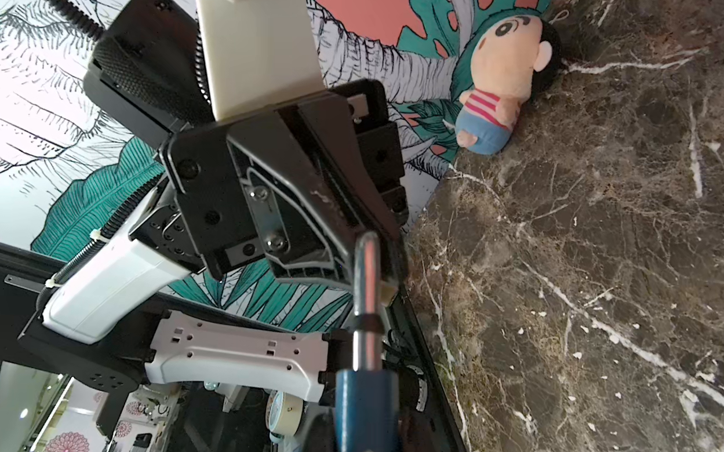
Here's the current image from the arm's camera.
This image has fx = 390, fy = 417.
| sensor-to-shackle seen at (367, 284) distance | 0.091m. |
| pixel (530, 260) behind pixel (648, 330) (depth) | 0.133m. |
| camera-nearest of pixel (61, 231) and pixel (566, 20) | Pixel (566, 20). |
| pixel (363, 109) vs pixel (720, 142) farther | Pixel (720, 142). |
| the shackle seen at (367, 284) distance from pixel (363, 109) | 0.113m. |
